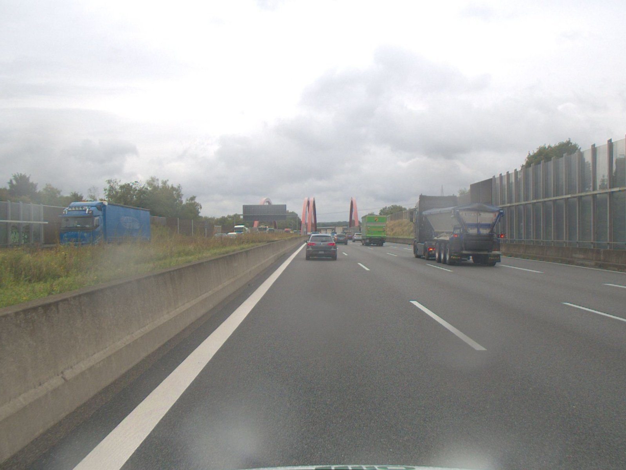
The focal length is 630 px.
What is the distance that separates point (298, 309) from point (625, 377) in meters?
7.04

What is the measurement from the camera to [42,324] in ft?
16.8

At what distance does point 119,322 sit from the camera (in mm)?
7000

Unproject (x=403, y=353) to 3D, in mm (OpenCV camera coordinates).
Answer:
(1153, 1447, 8048)

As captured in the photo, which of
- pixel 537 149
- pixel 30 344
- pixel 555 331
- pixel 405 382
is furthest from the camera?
pixel 537 149

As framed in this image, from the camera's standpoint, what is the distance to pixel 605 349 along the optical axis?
8350 millimetres

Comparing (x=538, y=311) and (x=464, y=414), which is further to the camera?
(x=538, y=311)

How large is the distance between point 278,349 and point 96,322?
266 centimetres

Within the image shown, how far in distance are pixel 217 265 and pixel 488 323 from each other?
6.24 m

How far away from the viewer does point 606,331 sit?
32.4 feet

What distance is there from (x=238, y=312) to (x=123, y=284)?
499cm

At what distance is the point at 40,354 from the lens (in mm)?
4996

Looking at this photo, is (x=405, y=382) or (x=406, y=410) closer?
(x=406, y=410)

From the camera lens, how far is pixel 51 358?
17.0 ft

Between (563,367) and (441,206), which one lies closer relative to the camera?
(563,367)

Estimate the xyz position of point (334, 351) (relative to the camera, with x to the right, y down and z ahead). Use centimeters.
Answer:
(28, 143, 811)

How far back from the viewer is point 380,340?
9022mm

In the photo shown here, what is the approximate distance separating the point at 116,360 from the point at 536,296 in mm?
11640

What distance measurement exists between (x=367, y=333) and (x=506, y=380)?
11.2 feet

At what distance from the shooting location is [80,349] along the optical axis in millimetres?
5810

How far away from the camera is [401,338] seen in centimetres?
913

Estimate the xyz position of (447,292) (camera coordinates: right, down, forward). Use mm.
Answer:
(3464, 1405, 16188)

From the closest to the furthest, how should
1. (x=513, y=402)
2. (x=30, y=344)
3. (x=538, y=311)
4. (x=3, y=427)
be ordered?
(x=3, y=427)
(x=30, y=344)
(x=513, y=402)
(x=538, y=311)
